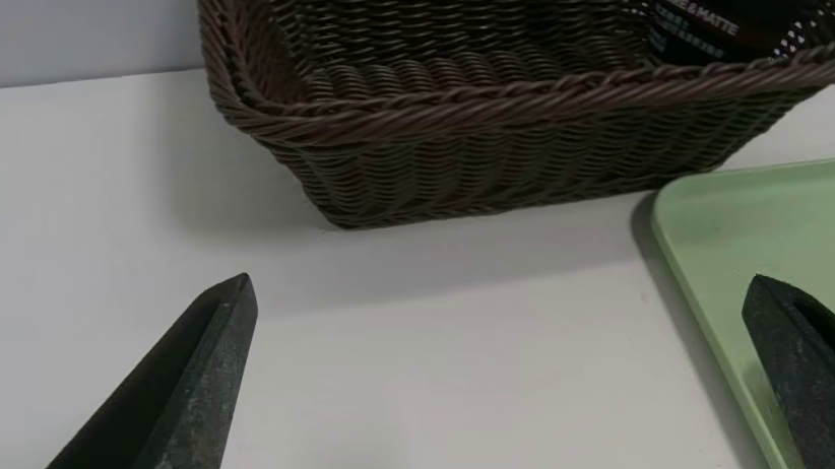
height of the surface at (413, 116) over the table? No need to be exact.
98 millimeters

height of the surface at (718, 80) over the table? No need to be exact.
97 millimeters

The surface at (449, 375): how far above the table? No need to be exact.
0 millimeters

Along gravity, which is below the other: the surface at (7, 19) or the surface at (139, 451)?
the surface at (7, 19)

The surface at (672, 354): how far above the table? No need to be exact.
0 millimeters

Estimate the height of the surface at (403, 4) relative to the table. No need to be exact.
42 millimeters

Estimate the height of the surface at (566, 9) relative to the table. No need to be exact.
29 millimeters

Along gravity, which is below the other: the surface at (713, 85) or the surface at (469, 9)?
the surface at (469, 9)

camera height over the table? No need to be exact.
257 millimeters

